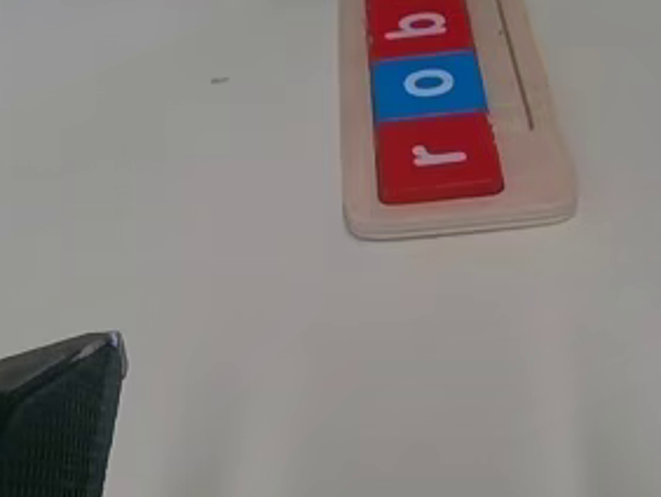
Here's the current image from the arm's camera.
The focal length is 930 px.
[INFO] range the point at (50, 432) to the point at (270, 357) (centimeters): 12.6
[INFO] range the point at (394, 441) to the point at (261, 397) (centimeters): 3.1
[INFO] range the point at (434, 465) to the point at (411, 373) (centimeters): 2.4
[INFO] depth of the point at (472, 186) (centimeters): 22.8
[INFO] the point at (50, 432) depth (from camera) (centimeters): 8.1
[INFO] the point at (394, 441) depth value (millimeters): 186
